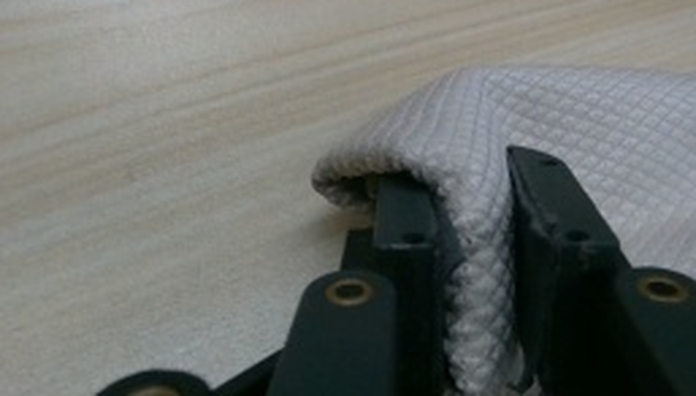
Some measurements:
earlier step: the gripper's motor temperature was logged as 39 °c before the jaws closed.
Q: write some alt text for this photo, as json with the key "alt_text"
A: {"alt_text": "a black gripper pinching a fold of pale quilted-looking fabric on a light wood-grain surface"}
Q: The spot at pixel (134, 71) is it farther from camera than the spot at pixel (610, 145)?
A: Yes.
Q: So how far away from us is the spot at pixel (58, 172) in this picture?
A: 12.0cm.
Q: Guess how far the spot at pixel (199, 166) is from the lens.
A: 12.3cm.
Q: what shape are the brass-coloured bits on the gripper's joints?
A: they're round, like little rings.
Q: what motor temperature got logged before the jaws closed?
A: it was logged as 39 °c.
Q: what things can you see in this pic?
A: there's a piece of textured fabric, a black gripper and a light wood-look surface.
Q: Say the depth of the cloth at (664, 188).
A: 10.5cm.
